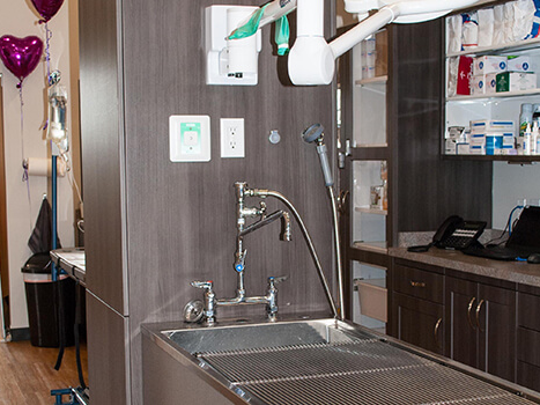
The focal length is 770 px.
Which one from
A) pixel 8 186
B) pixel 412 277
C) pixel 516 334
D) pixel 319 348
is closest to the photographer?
pixel 319 348

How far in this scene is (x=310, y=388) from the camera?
5.59 ft

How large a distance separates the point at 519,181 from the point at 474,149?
39 cm

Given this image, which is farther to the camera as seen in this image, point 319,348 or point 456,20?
point 456,20

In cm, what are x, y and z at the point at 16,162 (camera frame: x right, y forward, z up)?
(-193, 590, 30)

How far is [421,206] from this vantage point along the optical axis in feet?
14.4

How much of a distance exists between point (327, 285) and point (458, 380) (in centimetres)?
85

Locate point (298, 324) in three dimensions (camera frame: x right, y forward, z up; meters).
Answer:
(0.09, 2.36, -0.37)

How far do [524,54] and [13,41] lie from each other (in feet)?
11.9

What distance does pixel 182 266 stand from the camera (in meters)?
2.42

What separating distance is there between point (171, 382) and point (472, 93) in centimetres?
270

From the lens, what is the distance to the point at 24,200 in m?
5.93

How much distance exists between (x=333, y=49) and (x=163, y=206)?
108cm

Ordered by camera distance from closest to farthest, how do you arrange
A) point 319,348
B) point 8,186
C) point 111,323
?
1. point 319,348
2. point 111,323
3. point 8,186

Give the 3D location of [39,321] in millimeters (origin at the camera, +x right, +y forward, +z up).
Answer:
(-1707, 5732, -879)

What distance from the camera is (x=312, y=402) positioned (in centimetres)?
159

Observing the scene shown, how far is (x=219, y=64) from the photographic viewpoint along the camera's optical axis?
2370 millimetres

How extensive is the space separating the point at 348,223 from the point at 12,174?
267cm

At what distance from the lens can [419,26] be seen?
4339 mm

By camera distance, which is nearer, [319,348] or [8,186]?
[319,348]

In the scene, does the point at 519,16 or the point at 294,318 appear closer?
the point at 294,318

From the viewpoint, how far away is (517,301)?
3.38 m

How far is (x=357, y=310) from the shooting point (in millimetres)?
5075
